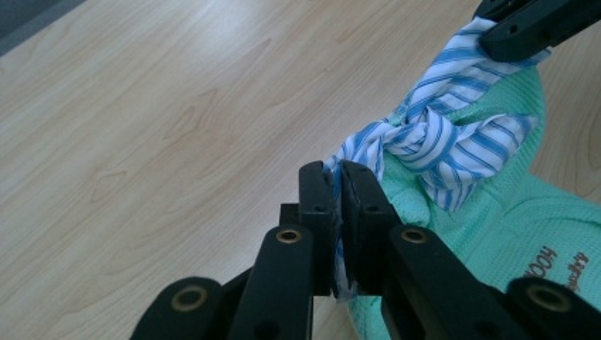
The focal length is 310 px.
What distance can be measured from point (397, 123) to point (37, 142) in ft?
0.927

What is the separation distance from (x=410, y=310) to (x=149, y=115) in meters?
0.253

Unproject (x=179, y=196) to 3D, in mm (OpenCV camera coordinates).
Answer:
(-89, 19, 225)

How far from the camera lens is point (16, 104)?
0.261 meters

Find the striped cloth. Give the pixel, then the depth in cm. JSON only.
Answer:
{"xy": [438, 133], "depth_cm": 10.0}

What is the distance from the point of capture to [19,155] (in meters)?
0.241

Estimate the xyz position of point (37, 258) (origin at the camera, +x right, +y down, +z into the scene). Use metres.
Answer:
(-0.180, 0.061, 0.209)

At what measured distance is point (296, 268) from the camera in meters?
0.060

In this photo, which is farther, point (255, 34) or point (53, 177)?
point (255, 34)

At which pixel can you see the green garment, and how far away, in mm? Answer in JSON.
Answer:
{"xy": [496, 234], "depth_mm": 204}

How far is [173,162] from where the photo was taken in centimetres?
23.6

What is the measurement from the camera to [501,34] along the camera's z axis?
0.376 ft

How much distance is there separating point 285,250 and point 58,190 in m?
0.241

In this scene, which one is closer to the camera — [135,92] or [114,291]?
[114,291]

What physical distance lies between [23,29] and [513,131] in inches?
57.46

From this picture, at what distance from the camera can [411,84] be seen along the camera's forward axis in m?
0.261

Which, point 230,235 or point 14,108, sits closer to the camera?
point 230,235

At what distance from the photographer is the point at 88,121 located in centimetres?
25.3

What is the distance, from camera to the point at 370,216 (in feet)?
0.241
